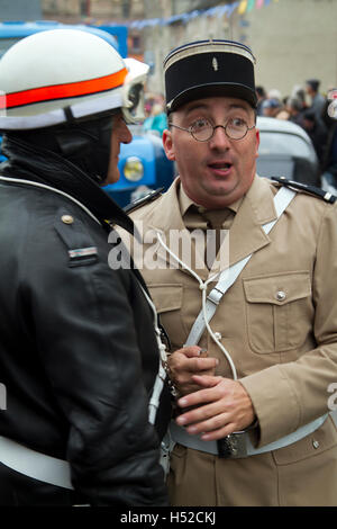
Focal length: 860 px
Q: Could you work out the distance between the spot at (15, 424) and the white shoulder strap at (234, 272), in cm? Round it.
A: Just about 46 centimeters.
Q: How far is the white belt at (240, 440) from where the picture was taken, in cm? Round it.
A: 142 centimeters from the camera.
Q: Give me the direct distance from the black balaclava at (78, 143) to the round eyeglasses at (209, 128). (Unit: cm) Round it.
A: My estimate is 33 centimeters.
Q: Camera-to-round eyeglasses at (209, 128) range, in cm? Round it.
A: Roughly 150 centimeters.
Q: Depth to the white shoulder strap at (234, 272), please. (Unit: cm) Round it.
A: Around 147 centimeters.
